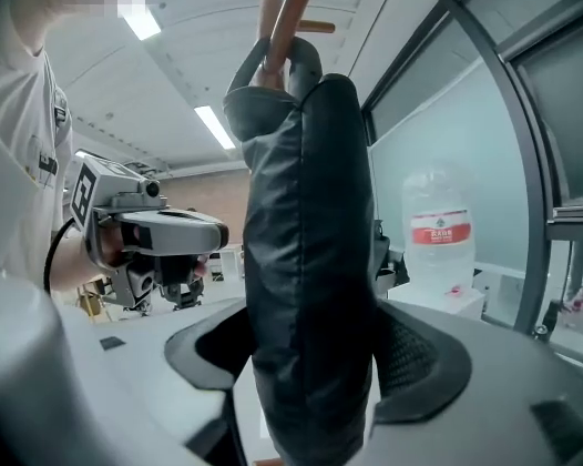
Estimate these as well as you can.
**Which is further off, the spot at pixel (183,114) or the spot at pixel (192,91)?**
the spot at pixel (183,114)

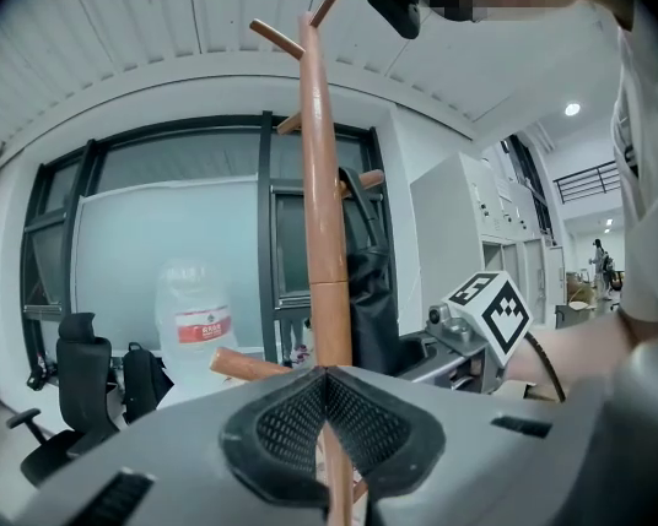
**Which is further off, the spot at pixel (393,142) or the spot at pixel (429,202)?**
the spot at pixel (393,142)

